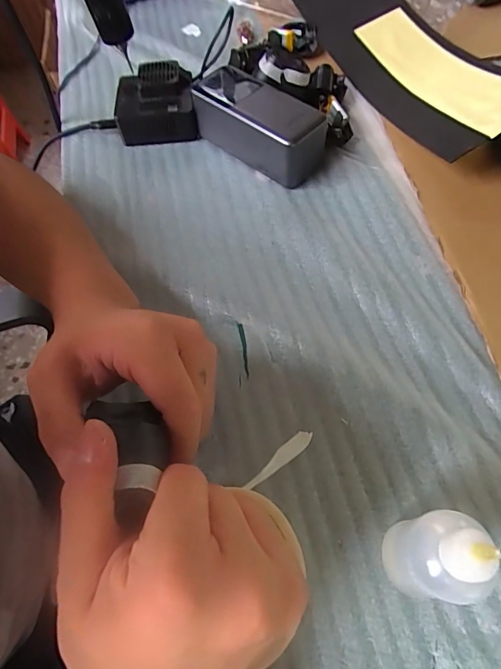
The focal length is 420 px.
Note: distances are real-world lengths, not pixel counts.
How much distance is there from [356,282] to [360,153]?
0.165m

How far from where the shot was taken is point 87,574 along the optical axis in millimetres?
152

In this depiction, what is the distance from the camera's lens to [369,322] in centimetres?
31.6

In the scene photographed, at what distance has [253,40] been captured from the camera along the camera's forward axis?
0.522 meters

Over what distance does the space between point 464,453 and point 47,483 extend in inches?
16.91

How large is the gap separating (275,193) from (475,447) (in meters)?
0.268

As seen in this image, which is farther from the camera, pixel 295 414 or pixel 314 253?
pixel 314 253

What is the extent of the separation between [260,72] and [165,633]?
1.466ft

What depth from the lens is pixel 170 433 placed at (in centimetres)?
18.9

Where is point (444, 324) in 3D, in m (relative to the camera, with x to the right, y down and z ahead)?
(0.141, -0.007, 0.308)

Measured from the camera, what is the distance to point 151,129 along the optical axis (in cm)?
42.7

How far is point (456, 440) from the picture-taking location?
268 mm

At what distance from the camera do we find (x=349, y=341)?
1.014ft

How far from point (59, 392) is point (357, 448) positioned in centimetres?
18.0

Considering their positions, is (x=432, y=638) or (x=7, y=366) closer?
(x=432, y=638)

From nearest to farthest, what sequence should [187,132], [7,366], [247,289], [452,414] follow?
[452,414], [247,289], [187,132], [7,366]

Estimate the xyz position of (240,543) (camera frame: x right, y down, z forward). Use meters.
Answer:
(-0.004, 0.079, 0.161)

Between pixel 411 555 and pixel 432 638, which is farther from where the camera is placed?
pixel 432 638

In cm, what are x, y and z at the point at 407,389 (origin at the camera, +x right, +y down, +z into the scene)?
(10.6, 3.7, 28.5)

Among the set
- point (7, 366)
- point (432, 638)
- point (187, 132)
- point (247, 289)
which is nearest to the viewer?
point (432, 638)

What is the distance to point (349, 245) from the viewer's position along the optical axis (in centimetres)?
35.1

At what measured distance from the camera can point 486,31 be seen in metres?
0.551

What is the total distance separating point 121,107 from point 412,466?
0.420 m
